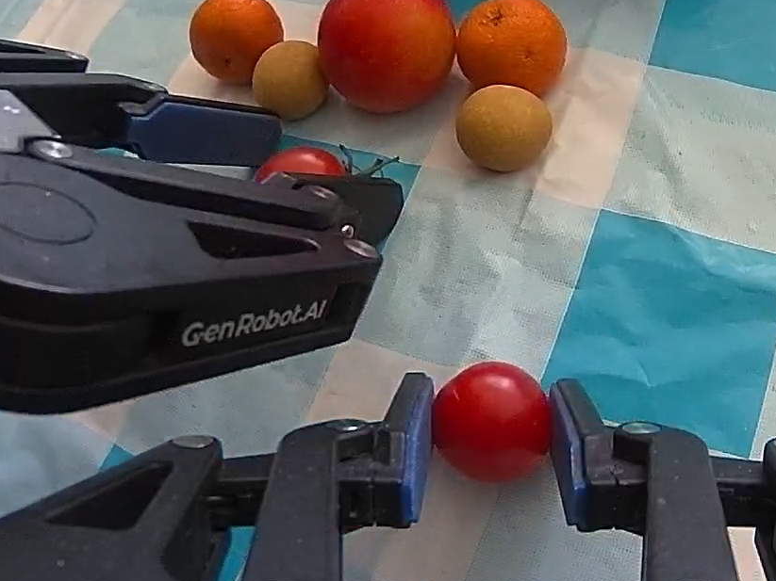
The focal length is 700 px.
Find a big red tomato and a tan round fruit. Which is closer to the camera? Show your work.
Big red tomato: at (493, 407), depth ≈ 13.2 cm
Tan round fruit: at (504, 126), depth ≈ 19.1 cm
Comparison: 13.2 < 19.1
Answer: big red tomato
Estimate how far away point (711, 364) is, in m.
0.167
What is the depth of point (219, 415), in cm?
18.0
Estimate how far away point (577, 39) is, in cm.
22.5
